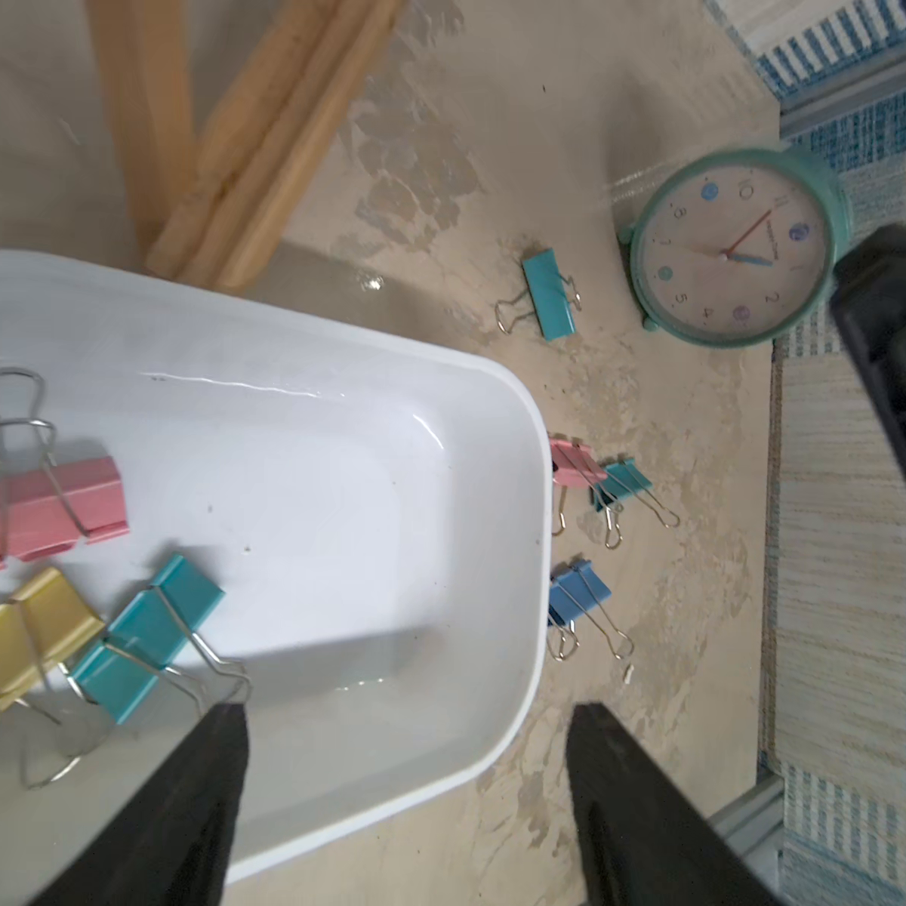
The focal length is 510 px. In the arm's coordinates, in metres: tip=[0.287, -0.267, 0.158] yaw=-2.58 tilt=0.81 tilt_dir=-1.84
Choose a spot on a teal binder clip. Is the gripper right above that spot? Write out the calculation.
Teal binder clip: at (148, 636)
Spot straight below the gripper: (216, 597)
Error right in the picture ≈ -0.022 m
Error up in the picture ≈ -0.011 m
Picture right, in the arm's axes = (cos(yaw), sin(yaw)) = (cos(-2.58), sin(-2.58)) = (-0.846, -0.533)
Picture up, in the arm's axes = (-sin(yaw), cos(yaw)) = (0.533, -0.846)
Move = error right × picture right + error up × picture up = -0.022 × (-0.846, -0.533) + (-0.011) × (0.533, -0.846) = (0.013, 0.021) m
Goal = tip + move = (0.287, -0.267) + (0.013, 0.021) = (0.300, -0.246) m
Length of the move = √(0.013² + 0.021²) = 0.025 m
Lined up (within 0.02 m)? 0.025 ≥ 0.02, so no
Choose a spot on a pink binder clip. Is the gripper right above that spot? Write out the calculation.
Pink binder clip: at (26, 509)
Spot straight below the gripper: (216, 597)
Error right in the picture ≈ -0.057 m
Error up in the picture ≈ 0.033 m
Picture right, in the arm's axes = (cos(yaw), sin(yaw)) = (cos(-2.58), sin(-2.58)) = (-0.846, -0.533)
Picture up, in the arm's axes = (-sin(yaw), cos(yaw)) = (0.533, -0.846)
Move = error right × picture right + error up × picture up = -0.057 × (-0.846, -0.533) + 0.033 × (0.533, -0.846) = (0.066, 0.002) m
Goal = tip + move = (0.287, -0.267) + (0.066, 0.002) = (0.353, -0.265) m
Length of the move = √(0.066² + 0.002²) = 0.066 m
Lined up (within 0.02 m)? 0.066 ≥ 0.02, so no
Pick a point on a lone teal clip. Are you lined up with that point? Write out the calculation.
Lone teal clip: at (549, 293)
Spot straight below the gripper: (216, 597)
Error right in the picture ≈ 0.200 m
Error up in the picture ≈ 0.146 m
Picture right, in the arm's axes = (cos(yaw), sin(yaw)) = (cos(-2.58), sin(-2.58)) = (-0.846, -0.533)
Picture up, in the arm's axes = (-sin(yaw), cos(yaw)) = (0.533, -0.846)
Move = error right × picture right + error up × picture up = 0.200 × (-0.846, -0.533) + 0.146 × (0.533, -0.846) = (-0.091, -0.230) m
Goal = tip + move = (0.287, -0.267) + (-0.091, -0.230) = (0.196, -0.497) m
Length of the move = √((-0.091)² + (-0.230)²) = 0.247 m
Lined up (within 0.02 m)? 0.247 ≥ 0.02, so no
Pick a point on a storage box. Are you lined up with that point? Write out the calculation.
Storage box: at (309, 439)
Spot straight below the gripper: (216, 597)
Error right in the picture ≈ 0.044 m
Error up in the picture ≈ 0.056 m
Picture right, in the arm's axes = (cos(yaw), sin(yaw)) = (cos(-2.58), sin(-2.58)) = (-0.846, -0.533)
Picture up, in the arm's axes = (-sin(yaw), cos(yaw)) = (0.533, -0.846)
Move = error right × picture right + error up × picture up = 0.044 × (-0.846, -0.533) + 0.056 × (0.533, -0.846) = (-0.007, -0.071) m
Goal = tip + move = (0.287, -0.267) + (-0.007, -0.071) = (0.280, -0.338) m
Length of the move = √((-0.007)² + (-0.071)²) = 0.071 m
Lined up (within 0.02 m)? 0.071 ≥ 0.02, so no
